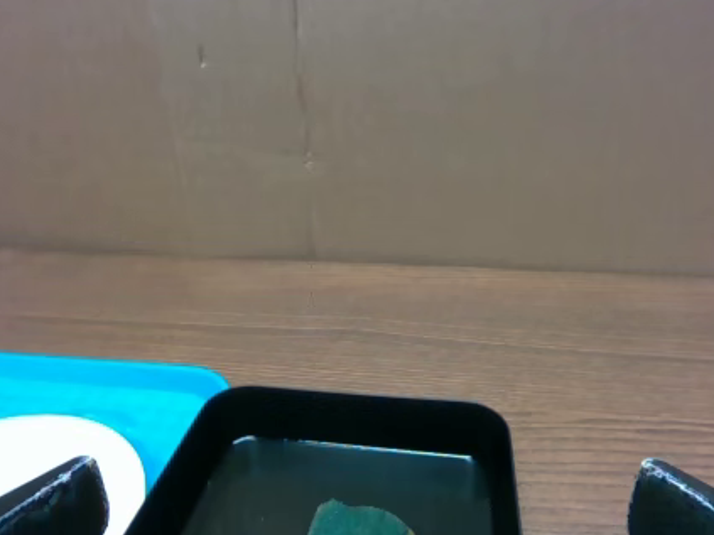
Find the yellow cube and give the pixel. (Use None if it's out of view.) None
How big is the sideways gap from the hand to the black tray at pixel (355, 419), and which way in mm? Digits only. Use signs: + is left. (Use None if it's out of view.) 8
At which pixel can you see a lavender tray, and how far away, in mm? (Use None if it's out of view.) None
